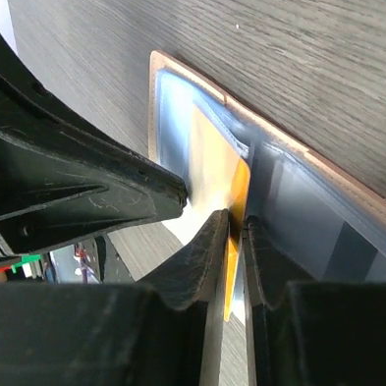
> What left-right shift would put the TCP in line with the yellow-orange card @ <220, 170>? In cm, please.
left 0.6 centimeters
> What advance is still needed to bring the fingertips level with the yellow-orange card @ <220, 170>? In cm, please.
2.2 centimeters
